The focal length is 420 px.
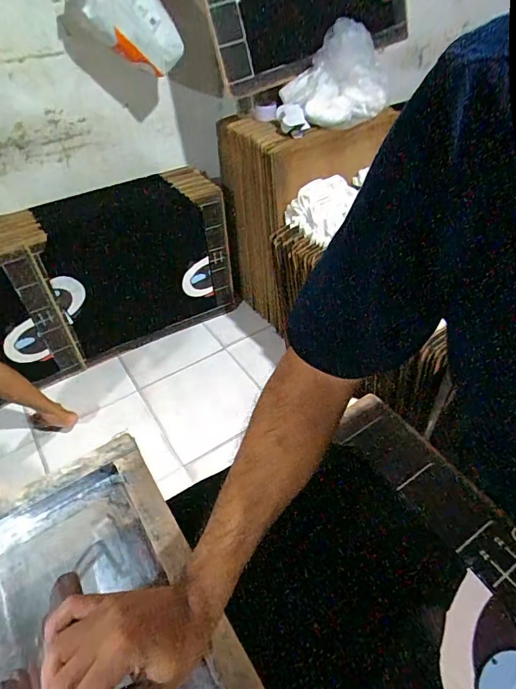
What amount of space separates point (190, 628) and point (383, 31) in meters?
1.688

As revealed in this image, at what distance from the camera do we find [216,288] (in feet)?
6.357

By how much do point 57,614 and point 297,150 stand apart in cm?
143.0

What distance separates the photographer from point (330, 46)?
1.370 m

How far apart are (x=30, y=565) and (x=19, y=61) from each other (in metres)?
1.323

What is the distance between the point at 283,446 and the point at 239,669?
0.251 m

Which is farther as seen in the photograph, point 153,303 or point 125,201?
point 153,303

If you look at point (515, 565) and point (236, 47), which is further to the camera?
point (236, 47)

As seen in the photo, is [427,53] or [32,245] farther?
[427,53]

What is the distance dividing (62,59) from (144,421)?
120.5 cm

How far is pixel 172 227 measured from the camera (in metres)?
1.669

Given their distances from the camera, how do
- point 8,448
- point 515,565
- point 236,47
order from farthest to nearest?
point 8,448 → point 236,47 → point 515,565

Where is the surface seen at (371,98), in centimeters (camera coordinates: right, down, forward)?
(40.1, -86.4, 149.2)

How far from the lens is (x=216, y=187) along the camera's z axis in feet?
5.385

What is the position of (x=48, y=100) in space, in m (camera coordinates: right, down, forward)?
(-0.665, -0.775, 1.346)

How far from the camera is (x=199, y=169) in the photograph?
1.866 m

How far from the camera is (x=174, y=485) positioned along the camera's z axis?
4.731 feet

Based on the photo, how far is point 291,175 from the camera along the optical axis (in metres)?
1.486

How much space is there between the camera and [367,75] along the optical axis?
1.435 metres

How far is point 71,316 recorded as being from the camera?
165.0cm

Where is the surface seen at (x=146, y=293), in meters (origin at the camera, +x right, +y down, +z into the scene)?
(-0.471, -0.216, 1.784)

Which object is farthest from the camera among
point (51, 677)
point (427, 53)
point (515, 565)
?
point (427, 53)

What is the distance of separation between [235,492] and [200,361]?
1446 millimetres
